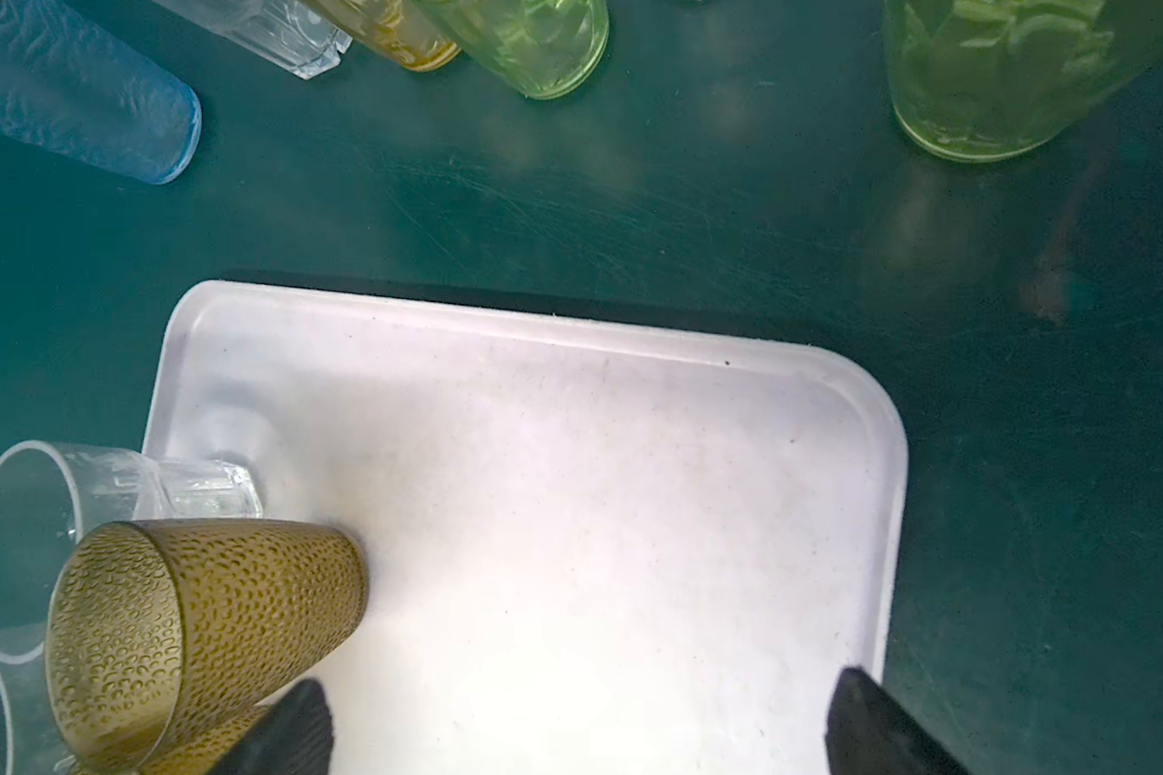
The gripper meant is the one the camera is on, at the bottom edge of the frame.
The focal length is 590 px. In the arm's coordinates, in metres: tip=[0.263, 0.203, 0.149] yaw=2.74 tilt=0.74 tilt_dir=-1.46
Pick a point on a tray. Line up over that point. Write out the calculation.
Tray: pixel (616, 500)
Where the gripper would land: (706, 576)
Error right in the image ≈ -0.034 m
Error up in the image ≈ 0.026 m
Image right, in the arm's axes = (cos(yaw), sin(yaw)) = (cos(2.74), sin(2.74)) = (-0.920, 0.391)
Image up, in the arm's axes = (-sin(yaw), cos(yaw)) = (-0.391, -0.920)
Move = error right · image right + error up · image up = -0.034 · (-0.920, 0.391) + 0.026 · (-0.391, -0.920) = (0.021, -0.037) m
Goal = tip + move = (0.263, 0.203) + (0.021, -0.037) = (0.284, 0.166) m
Length of the move = √(0.021² + (-0.037)²) = 0.043 m
Lined up already (within 0.02 m)? 0.043 ≥ 0.02, so no
